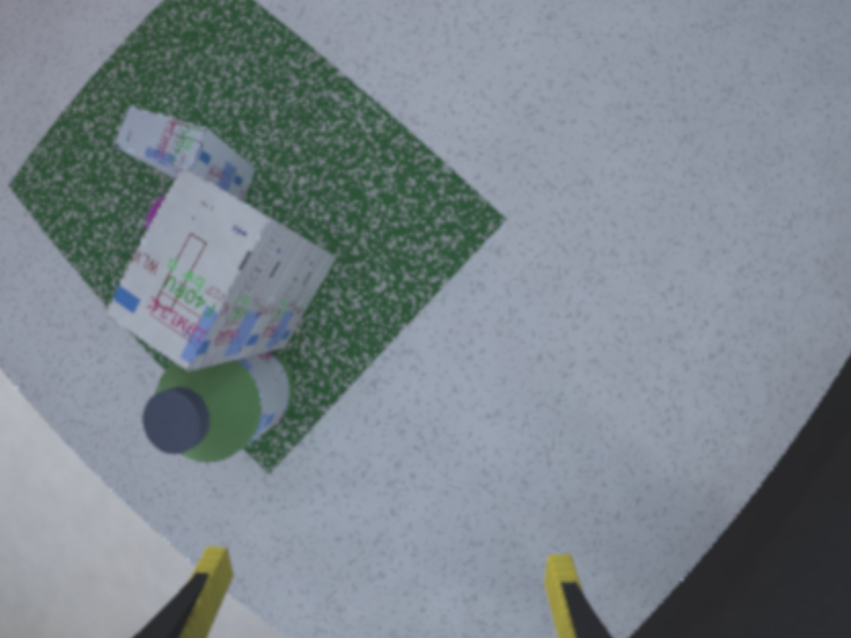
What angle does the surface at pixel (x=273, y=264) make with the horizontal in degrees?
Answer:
Approximately 90°
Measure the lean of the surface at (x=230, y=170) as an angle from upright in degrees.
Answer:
Approximately 0°
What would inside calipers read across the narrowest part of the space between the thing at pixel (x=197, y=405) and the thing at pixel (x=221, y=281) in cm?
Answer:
Approximately 0.6cm
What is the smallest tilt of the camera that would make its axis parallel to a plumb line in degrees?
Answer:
Approximately 1°
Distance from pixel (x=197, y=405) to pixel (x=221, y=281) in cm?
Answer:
Approximately 6.8cm
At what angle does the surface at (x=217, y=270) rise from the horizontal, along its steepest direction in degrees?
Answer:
Approximately 0°
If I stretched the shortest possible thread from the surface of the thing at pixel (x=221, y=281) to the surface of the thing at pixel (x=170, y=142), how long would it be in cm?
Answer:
Approximately 3.1cm
